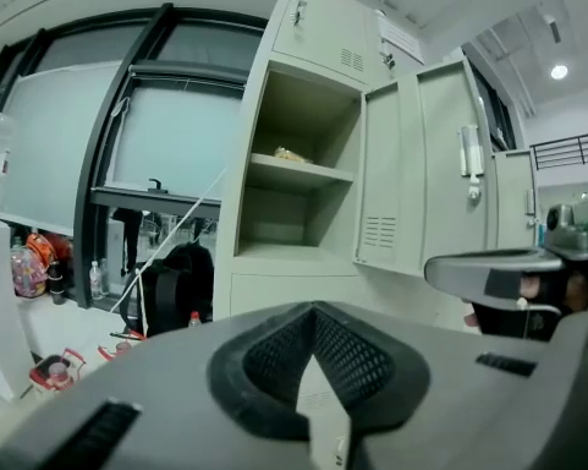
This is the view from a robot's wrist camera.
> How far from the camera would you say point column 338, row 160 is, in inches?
Close to 20.7 in.
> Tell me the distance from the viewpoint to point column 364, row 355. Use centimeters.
It's about 6.9 cm away.
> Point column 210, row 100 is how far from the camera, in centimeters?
93.2 cm.
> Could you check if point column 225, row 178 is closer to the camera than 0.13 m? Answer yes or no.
No.
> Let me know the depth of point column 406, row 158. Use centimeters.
Its depth is about 29.2 cm.
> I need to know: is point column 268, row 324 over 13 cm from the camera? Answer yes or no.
No.
